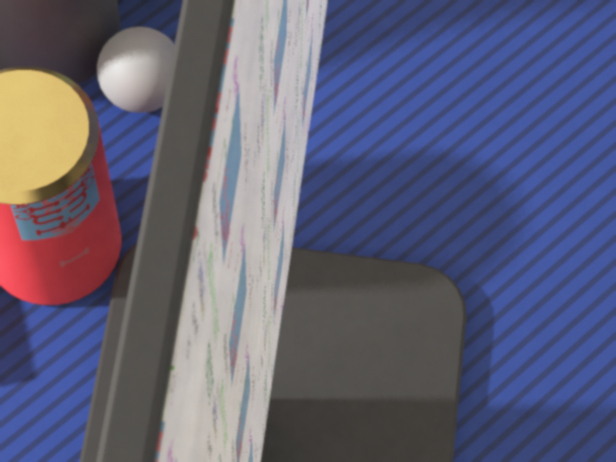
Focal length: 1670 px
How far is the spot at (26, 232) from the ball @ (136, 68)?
Around 12.6 cm
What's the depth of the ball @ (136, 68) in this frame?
Around 81.3 cm
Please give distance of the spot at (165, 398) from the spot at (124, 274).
Around 53.8 cm
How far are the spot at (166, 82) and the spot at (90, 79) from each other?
Around 5.5 cm
